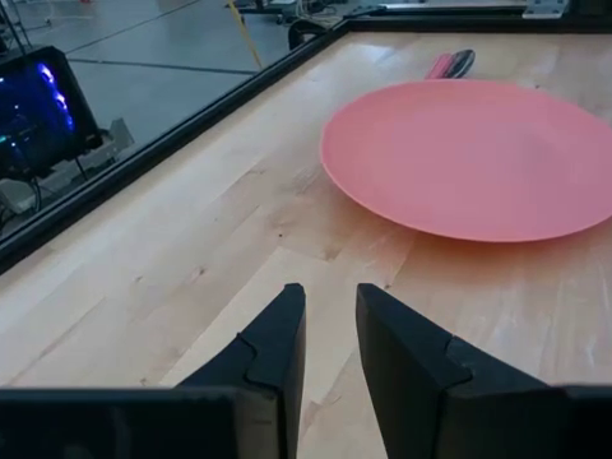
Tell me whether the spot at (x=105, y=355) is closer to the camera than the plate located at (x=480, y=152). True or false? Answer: True
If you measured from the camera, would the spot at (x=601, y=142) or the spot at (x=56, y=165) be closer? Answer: spot at (x=601, y=142)
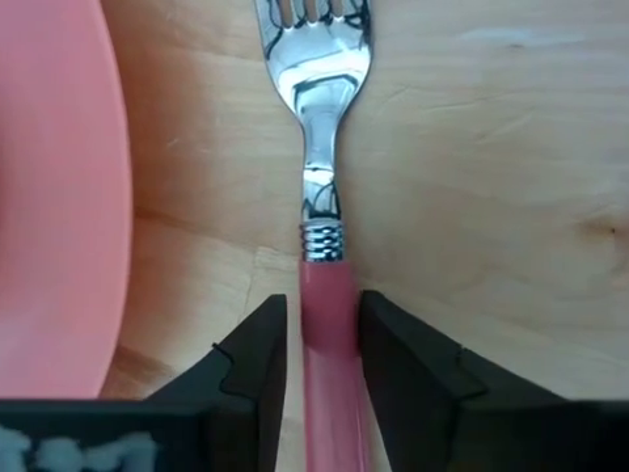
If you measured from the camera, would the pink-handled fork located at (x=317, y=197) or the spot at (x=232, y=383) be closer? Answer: spot at (x=232, y=383)
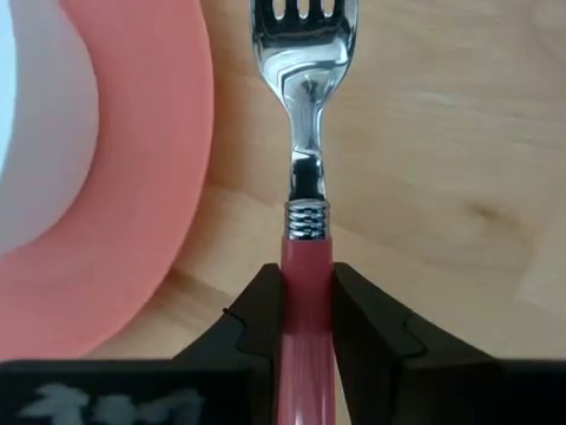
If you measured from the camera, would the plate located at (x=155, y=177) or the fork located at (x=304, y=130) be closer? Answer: fork
